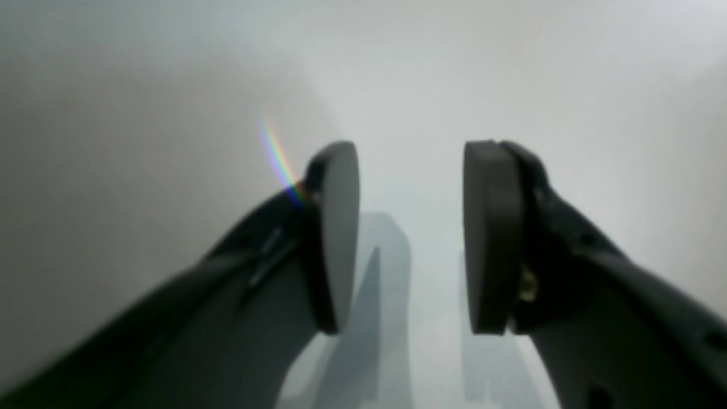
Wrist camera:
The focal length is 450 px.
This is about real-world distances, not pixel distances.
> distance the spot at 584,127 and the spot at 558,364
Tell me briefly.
11.3 cm
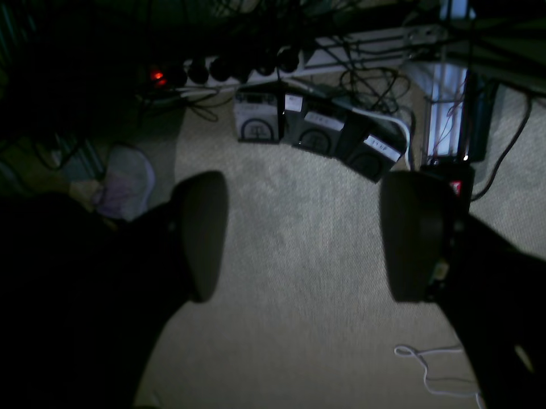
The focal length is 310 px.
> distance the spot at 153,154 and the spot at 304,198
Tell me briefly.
35.8 cm
